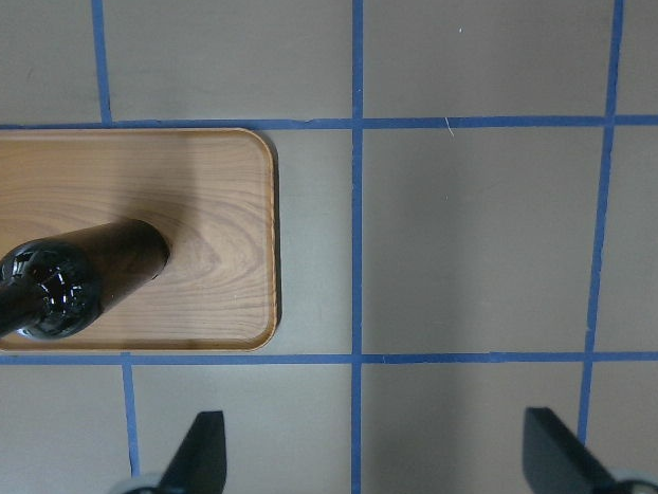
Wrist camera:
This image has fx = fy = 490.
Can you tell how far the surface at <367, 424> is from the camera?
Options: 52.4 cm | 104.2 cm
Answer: 52.4 cm
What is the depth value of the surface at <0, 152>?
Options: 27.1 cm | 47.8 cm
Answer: 47.8 cm
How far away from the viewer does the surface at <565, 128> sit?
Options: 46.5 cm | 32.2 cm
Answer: 46.5 cm
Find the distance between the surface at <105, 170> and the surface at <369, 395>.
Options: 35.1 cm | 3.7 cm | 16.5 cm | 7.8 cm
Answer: 35.1 cm
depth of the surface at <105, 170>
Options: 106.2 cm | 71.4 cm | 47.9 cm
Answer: 47.9 cm
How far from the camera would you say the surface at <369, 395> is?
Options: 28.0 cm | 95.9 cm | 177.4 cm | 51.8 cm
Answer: 51.8 cm
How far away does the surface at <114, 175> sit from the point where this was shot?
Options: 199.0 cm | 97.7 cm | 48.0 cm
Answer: 48.0 cm
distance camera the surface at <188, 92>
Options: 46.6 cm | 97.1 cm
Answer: 46.6 cm
